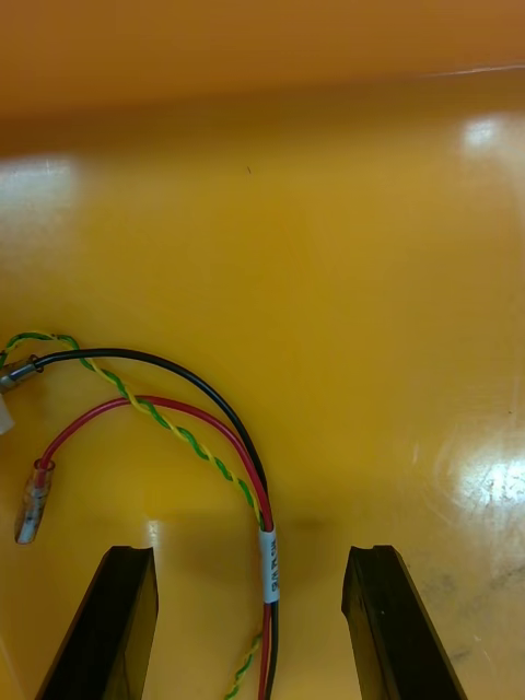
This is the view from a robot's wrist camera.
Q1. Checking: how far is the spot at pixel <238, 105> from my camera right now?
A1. 3.3 in

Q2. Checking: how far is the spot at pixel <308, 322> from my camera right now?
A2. 3.8 in

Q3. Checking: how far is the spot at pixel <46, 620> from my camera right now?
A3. 5.0 in

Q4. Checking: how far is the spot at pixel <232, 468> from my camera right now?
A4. 4.3 in

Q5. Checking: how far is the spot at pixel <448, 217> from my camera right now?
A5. 3.5 in

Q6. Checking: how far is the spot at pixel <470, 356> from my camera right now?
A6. 3.9 in

